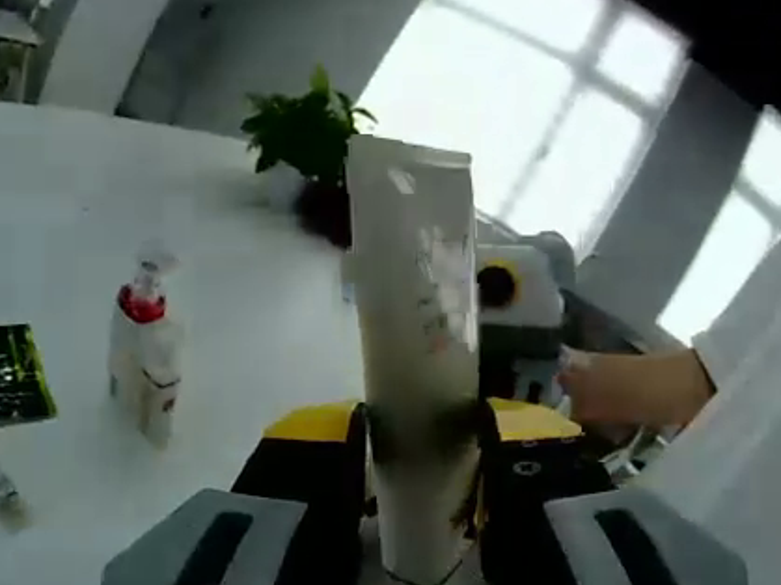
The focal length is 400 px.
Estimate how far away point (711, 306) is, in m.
1.89
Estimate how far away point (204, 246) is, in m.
0.64
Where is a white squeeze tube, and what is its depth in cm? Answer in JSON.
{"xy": [412, 190], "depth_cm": 9.2}
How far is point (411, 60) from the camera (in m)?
2.30
